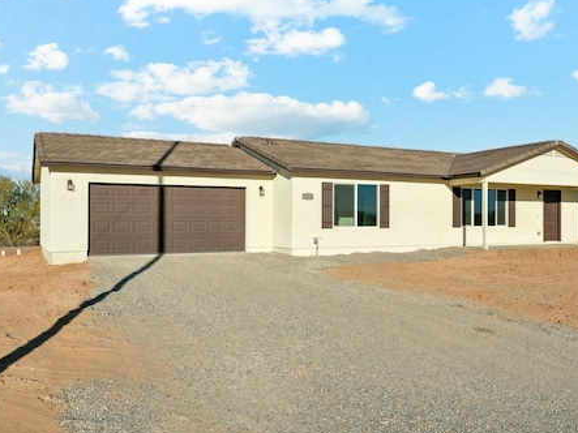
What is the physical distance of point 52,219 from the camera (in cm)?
1576

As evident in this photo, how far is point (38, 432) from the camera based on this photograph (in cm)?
421

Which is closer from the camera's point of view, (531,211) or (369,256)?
(369,256)

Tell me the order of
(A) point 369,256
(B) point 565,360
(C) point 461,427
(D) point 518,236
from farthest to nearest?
(D) point 518,236
(A) point 369,256
(B) point 565,360
(C) point 461,427

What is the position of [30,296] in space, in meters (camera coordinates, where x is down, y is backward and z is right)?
(1.46, -10.39, -4.66)

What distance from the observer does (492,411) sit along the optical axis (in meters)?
4.54

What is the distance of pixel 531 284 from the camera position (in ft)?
39.5

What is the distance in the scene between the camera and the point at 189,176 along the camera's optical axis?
17301mm

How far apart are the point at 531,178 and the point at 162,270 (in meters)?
13.7

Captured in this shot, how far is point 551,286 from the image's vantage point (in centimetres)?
1180

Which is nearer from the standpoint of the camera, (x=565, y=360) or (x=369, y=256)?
(x=565, y=360)

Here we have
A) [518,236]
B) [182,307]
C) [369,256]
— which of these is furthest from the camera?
[518,236]

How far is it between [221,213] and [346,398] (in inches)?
528

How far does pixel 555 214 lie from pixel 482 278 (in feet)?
36.6

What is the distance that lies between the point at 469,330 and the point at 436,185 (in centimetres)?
1297

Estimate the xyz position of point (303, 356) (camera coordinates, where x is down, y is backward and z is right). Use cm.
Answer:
(159, -631, 16)

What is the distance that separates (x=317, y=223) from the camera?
1769cm

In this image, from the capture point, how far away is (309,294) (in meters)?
10.5

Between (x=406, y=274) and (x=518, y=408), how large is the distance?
9.06m

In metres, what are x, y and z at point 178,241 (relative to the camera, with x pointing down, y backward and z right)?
(0.78, -17.22, -3.35)

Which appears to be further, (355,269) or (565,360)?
(355,269)

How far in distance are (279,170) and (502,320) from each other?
10891mm

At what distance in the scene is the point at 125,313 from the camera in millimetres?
8745
